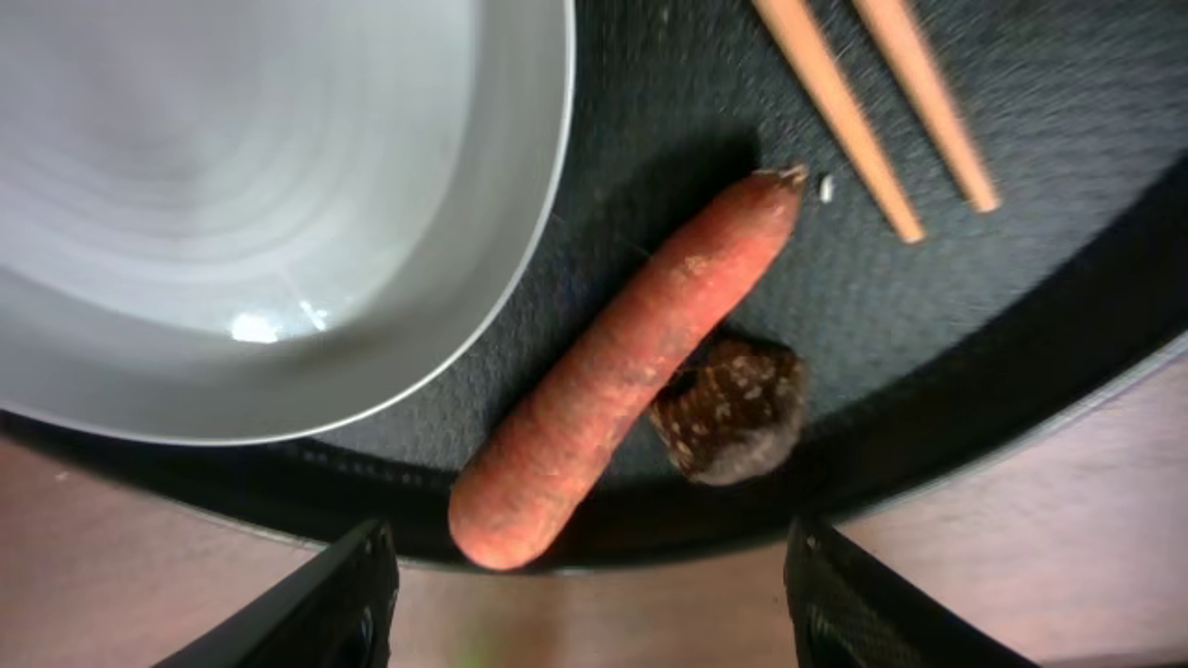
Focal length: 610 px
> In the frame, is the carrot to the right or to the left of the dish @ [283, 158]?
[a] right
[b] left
a
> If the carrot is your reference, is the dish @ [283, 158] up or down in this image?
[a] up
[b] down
a
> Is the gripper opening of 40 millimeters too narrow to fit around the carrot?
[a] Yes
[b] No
b
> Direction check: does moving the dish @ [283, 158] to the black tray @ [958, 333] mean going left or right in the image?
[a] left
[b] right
b
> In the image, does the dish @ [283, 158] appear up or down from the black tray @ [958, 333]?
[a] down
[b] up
b
